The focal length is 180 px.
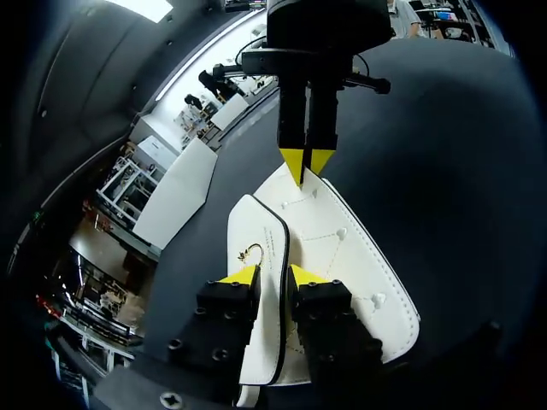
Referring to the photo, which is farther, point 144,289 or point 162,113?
point 162,113

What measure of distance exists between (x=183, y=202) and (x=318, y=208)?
1.568 ft

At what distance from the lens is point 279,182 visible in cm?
19.2

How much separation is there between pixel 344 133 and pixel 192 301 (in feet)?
1.28

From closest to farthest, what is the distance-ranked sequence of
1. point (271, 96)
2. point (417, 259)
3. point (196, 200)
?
point (417, 259), point (196, 200), point (271, 96)

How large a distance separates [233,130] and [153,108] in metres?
5.65

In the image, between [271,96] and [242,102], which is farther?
[242,102]

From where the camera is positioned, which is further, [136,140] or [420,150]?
[136,140]

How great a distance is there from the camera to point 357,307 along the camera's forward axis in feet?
0.25

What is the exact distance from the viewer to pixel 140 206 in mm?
3034

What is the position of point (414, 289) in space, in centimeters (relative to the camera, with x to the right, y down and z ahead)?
(10.5, 6.4, 9.2)

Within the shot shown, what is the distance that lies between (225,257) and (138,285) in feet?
14.72

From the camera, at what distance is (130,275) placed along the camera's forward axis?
117.94 inches

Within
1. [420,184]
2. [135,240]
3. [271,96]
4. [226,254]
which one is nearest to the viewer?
[420,184]

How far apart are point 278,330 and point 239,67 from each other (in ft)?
0.63

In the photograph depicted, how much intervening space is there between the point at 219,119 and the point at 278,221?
159.6 cm

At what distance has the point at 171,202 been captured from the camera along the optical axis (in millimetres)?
493

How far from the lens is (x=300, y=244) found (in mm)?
135

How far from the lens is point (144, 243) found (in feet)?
9.12

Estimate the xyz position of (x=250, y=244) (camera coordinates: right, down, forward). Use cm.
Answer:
(-2.1, 3.8, 16.4)

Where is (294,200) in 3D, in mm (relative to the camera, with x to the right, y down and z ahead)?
(19, -3, 164)

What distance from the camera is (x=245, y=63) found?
104 mm

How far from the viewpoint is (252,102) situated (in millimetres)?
1419
